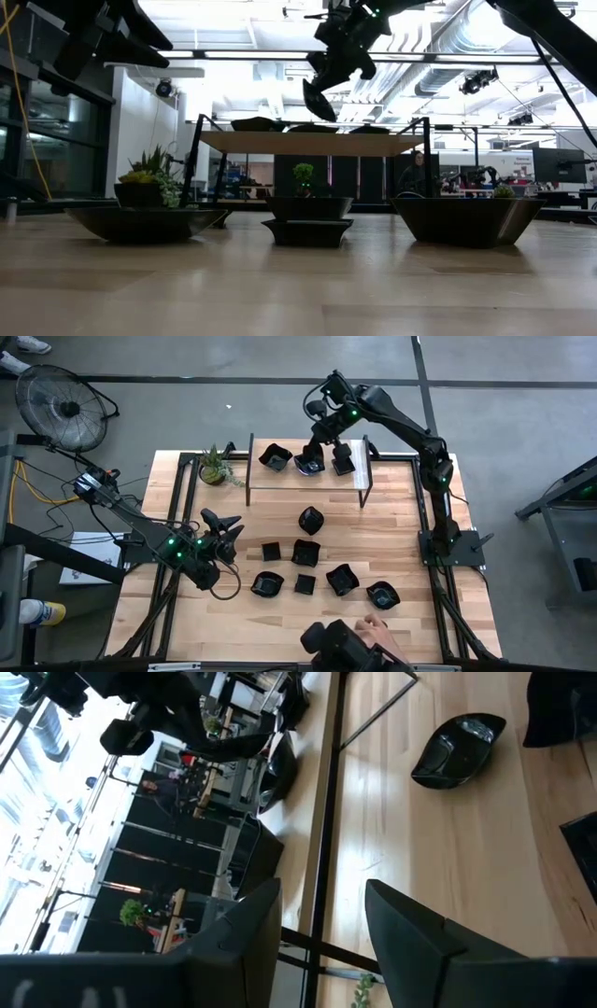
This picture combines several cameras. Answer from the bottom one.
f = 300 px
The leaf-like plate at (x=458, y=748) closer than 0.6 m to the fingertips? yes
